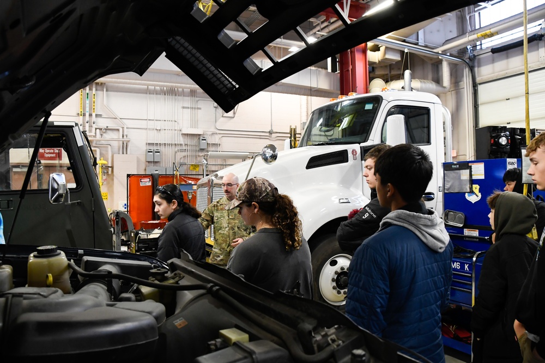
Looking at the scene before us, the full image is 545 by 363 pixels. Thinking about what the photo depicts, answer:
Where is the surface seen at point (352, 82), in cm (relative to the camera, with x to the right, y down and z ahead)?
(214, -263, 1064)

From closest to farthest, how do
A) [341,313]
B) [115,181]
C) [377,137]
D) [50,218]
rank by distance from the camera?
[341,313] → [50,218] → [377,137] → [115,181]

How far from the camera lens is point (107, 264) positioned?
2.12 meters

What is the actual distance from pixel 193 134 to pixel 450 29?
930cm

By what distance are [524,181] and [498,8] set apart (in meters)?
10.0

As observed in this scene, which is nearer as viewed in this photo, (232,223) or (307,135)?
(232,223)

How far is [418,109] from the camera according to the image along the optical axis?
18.7 feet

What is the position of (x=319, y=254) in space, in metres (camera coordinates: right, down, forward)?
(0.55, 0.84, 4.64)

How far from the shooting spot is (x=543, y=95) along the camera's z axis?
1092 centimetres

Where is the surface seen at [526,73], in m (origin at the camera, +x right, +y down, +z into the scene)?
(3.25, -1.38, 5.12)

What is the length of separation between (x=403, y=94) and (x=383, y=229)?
4290mm

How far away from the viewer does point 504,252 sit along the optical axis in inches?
107

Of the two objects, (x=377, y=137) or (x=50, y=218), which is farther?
(x=377, y=137)

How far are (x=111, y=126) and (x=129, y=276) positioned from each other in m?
12.1

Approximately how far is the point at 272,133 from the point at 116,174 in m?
5.47

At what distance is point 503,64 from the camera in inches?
477

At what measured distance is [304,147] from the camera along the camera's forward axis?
545cm

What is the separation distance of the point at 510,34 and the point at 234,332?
1354 cm

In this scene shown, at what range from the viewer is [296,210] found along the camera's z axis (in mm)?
2514

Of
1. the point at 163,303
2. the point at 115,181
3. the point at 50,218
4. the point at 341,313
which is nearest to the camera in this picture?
the point at 341,313

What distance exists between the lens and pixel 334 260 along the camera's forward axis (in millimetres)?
4703

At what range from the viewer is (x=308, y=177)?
513cm

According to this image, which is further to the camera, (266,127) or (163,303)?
(266,127)
